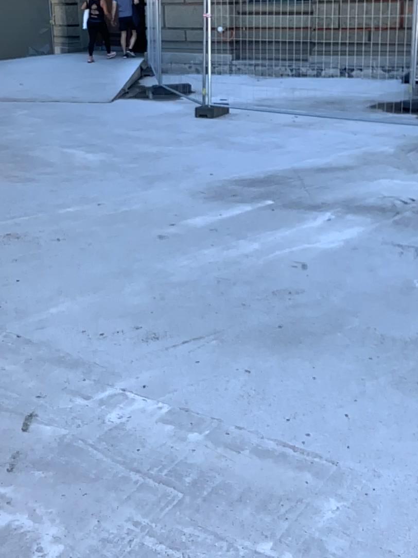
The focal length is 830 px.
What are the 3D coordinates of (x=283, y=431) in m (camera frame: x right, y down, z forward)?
(0.25, 0.51, 2.84)

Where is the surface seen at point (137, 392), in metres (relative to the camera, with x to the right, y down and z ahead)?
(-0.27, 0.42, 3.13)

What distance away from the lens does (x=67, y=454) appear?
2699mm

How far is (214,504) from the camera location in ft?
7.97

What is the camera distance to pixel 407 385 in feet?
10.4

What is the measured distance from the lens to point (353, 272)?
4.49 meters

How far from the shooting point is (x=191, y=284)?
4339 mm

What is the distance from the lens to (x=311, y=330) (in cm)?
371

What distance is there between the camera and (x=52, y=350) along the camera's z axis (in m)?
3.50

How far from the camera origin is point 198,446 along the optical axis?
8.99 feet

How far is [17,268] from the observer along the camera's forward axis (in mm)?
4571
